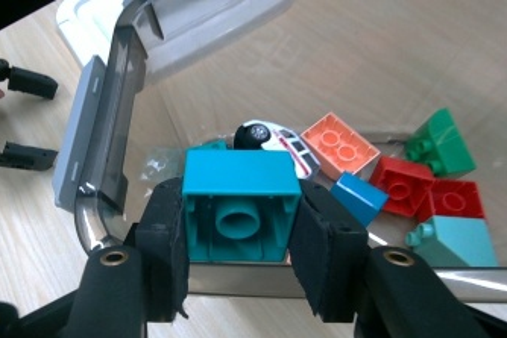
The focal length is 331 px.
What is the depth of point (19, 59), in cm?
36.0
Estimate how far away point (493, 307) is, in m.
0.21
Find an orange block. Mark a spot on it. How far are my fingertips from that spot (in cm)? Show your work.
Where the fingertips would meet: at (234, 200), depth ≈ 11.2 cm
Orange block: at (340, 144), depth ≈ 24.3 cm
Forward = object depth - fingertip depth = 24.3 - 11.2 = 13.1 cm
Right of the fingertips ≈ 8.8 cm
Down from the fingertips ≈ -3.4 cm
Distance = sqrt(forward^2 + right^2 + down^2) = sqrt(13.1^2 + 8.8^2 + (-3.4)^2) = 16.1 cm
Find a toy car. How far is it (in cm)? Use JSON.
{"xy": [272, 138], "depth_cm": 22.7}
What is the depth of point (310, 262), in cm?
8.1
